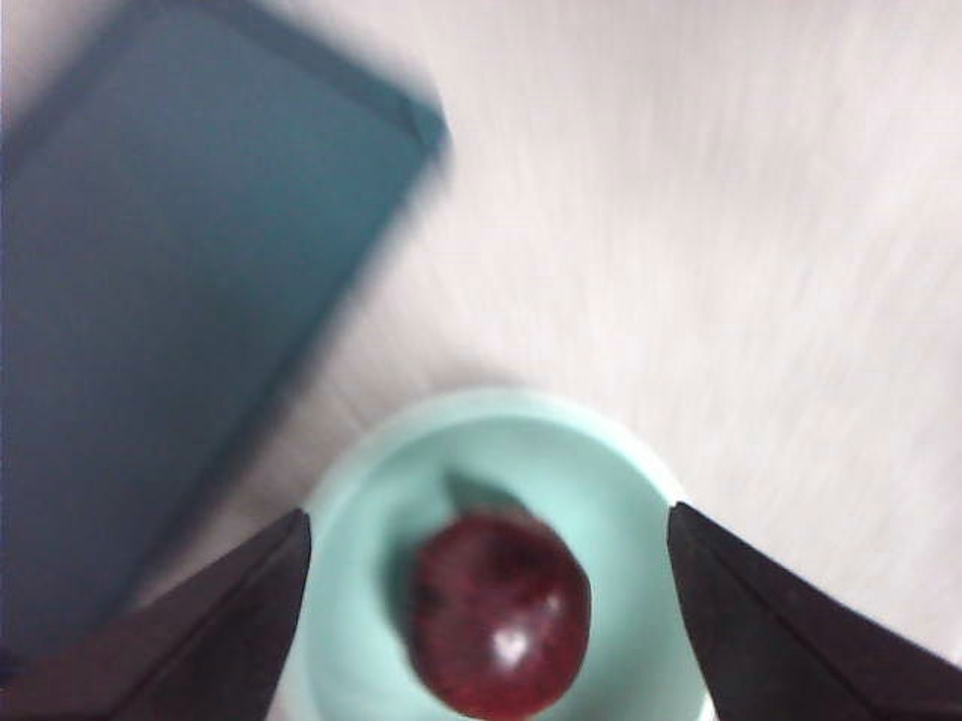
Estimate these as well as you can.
Operator: Identify whether the end effector should move up or down in the wrist image to point at the plum.
Robot: Down.
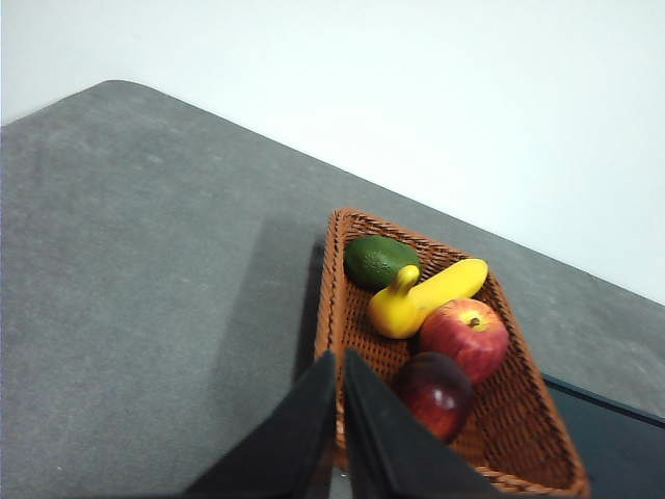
Operator: Identify whether the end effector should move up or down in the wrist image to point at the dark maroon plum.
Robot: Down.
